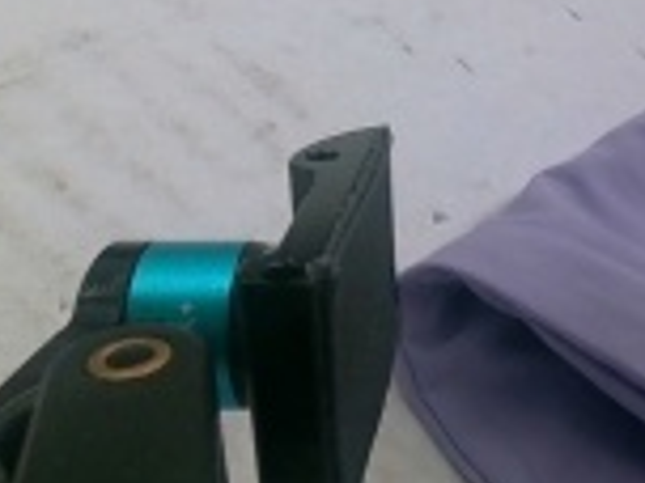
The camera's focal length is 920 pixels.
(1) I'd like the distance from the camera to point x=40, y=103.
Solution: Somewhere near 166 mm.
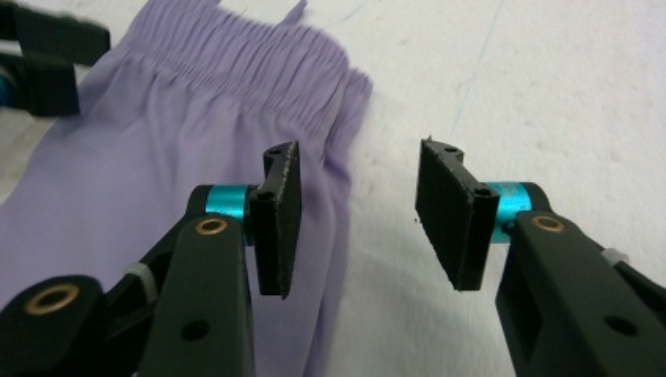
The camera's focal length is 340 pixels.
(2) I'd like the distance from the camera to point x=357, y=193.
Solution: Somewhere near 139 mm.
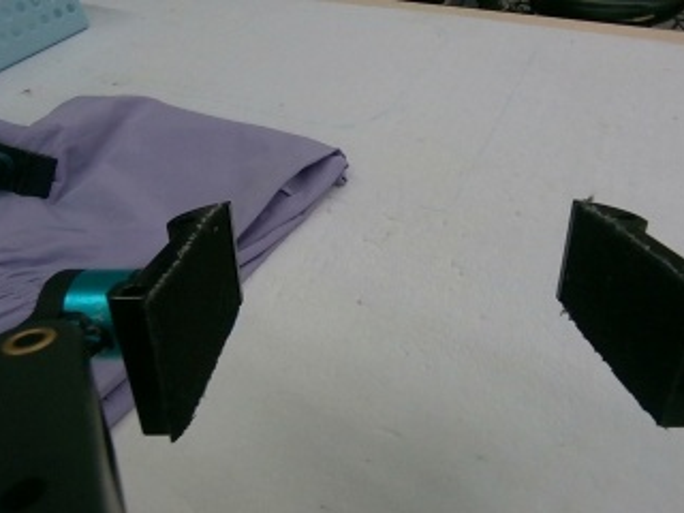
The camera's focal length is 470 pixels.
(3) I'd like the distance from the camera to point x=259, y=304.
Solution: Somewhere near 214 mm.
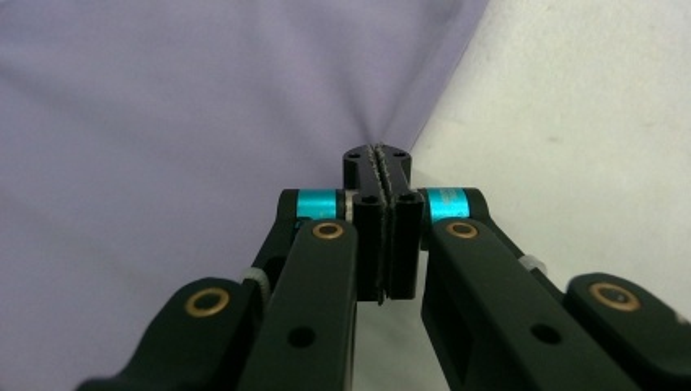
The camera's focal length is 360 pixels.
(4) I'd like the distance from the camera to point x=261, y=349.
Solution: Somewhere near 47 mm.
